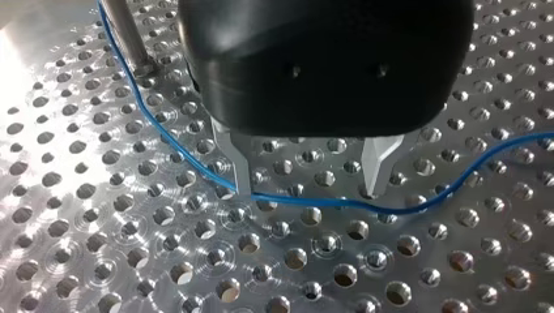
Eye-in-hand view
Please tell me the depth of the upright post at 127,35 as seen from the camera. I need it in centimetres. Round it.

Depth: 20cm.

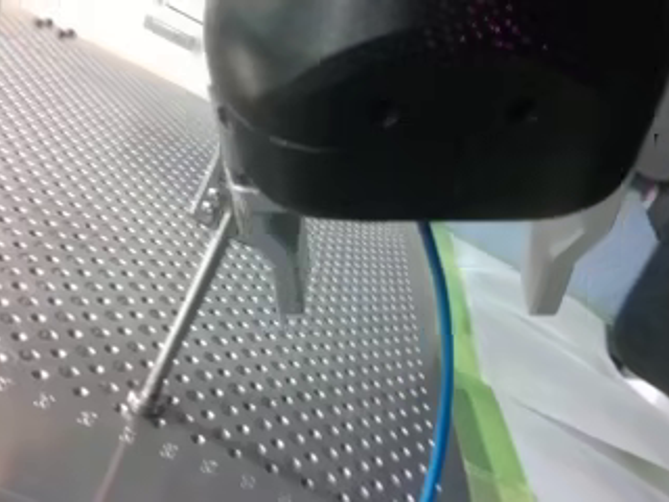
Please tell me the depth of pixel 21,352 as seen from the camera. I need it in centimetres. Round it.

Depth: 32cm.

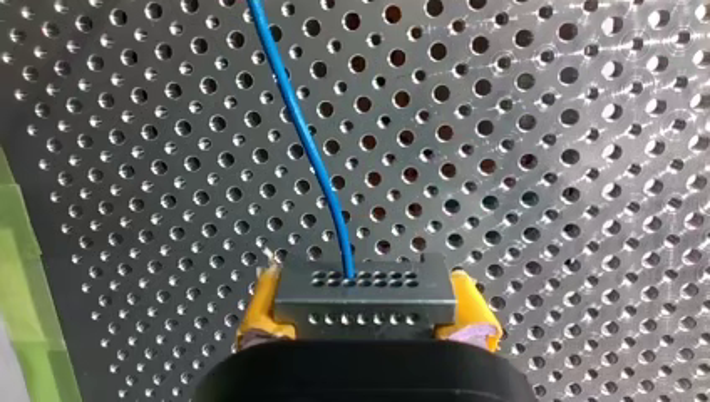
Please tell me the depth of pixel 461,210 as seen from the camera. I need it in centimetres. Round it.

Depth: 27cm.

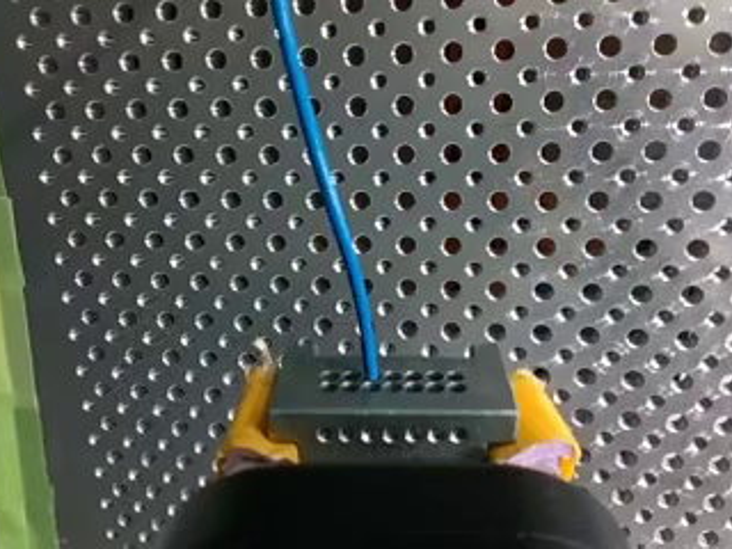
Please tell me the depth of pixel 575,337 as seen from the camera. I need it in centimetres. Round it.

Depth: 30cm.

